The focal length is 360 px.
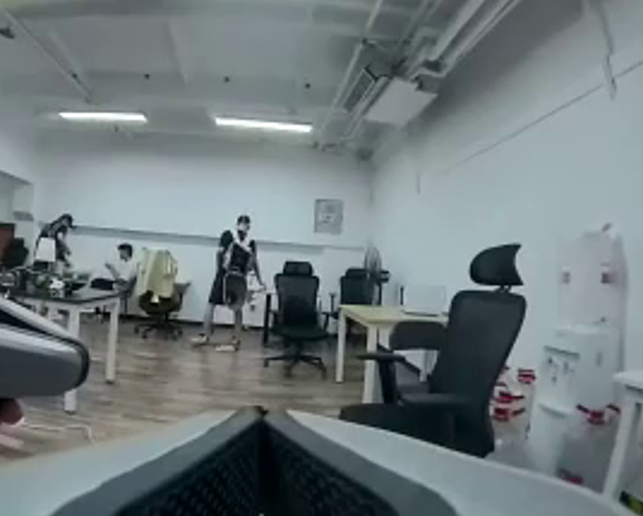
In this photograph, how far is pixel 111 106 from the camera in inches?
165.85

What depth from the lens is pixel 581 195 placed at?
1910 millimetres

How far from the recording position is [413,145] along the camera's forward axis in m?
4.29

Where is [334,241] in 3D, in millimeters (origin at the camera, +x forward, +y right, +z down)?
(5767, 214, -266)

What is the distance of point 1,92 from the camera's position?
143.62 inches

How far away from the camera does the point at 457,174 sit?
10.923ft

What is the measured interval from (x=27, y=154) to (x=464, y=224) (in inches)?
250.04

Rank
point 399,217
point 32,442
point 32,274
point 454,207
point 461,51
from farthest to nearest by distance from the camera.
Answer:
point 399,217 → point 454,207 → point 461,51 → point 32,274 → point 32,442

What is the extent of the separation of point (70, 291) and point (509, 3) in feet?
11.30

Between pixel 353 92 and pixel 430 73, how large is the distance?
3.720 ft

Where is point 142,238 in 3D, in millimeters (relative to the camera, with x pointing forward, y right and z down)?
(5284, -2833, -290)

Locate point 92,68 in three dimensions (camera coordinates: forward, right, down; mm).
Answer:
(3742, -2920, -2481)

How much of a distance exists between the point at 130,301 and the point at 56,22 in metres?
3.83

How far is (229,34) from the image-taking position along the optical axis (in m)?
3.31

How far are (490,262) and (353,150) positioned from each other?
450.6 cm

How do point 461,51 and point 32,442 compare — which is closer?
point 32,442

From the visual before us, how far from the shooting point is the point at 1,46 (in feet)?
9.36

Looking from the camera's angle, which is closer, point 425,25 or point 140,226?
point 425,25

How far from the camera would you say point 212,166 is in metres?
5.42

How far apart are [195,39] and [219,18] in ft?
2.54

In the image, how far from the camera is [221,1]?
105.26 inches

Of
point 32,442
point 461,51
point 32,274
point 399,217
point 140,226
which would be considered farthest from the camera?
point 140,226

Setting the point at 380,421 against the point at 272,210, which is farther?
the point at 272,210
